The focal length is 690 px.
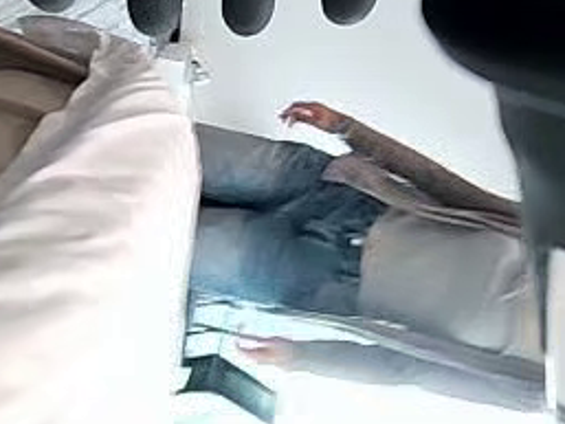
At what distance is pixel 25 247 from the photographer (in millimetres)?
539

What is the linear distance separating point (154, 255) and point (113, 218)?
65 mm

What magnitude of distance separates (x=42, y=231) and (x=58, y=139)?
0.16m

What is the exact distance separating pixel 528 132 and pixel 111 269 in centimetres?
53.6

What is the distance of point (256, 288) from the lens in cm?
107.7

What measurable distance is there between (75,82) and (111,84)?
7.5cm

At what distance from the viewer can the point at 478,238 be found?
1.07 metres

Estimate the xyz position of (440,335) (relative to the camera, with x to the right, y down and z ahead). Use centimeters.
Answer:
(24.3, 18.9, 108.4)

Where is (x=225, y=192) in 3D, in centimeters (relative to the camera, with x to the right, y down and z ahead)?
(-9.2, -3.2, 108.4)

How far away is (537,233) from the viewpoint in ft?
0.35

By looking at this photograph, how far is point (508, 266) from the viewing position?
1.06 meters

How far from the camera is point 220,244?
41.88 inches

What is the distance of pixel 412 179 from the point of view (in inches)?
43.52

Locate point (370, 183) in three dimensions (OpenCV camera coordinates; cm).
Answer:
(13.8, -4.6, 108.6)

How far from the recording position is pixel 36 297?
1.678ft

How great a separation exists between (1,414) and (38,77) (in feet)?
1.69

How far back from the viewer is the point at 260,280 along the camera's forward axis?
1.07 meters
